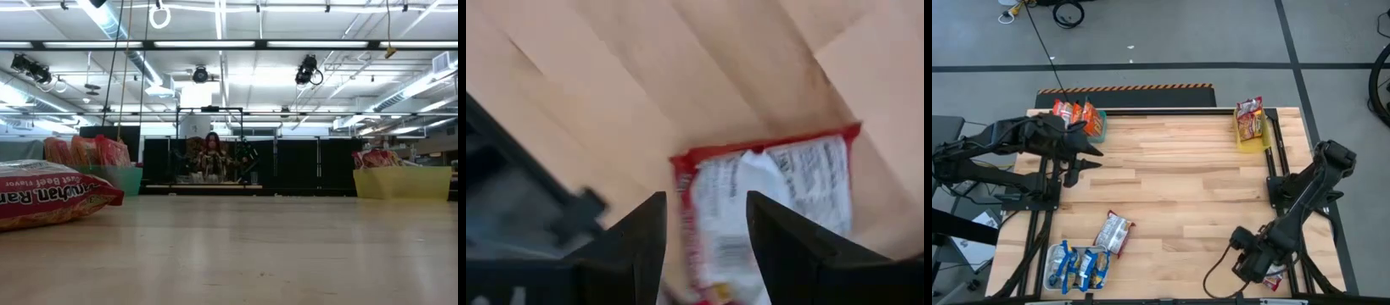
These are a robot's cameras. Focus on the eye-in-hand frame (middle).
> How far away does the red-and-white packet @ [805, 183] sit from the point where this was shot?
A) 6.3 inches B) 9.1 inches
A
> does the gripper need to shift right to line up with the red-and-white packet @ [805, 183]
A) Yes B) No
A
